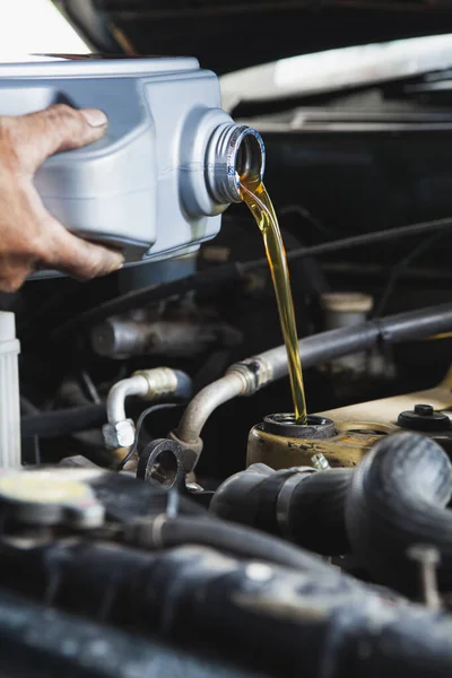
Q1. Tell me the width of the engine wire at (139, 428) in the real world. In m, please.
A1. approximately 0.005 meters

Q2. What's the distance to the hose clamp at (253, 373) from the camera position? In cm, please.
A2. approximately 145.9 centimeters

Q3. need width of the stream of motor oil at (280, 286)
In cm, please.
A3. approximately 1.6 centimeters

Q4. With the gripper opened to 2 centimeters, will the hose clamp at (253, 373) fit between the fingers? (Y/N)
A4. N

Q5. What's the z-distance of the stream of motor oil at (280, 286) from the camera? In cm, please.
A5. approximately 141.2 centimeters

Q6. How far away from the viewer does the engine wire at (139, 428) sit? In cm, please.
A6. approximately 137.9 centimeters

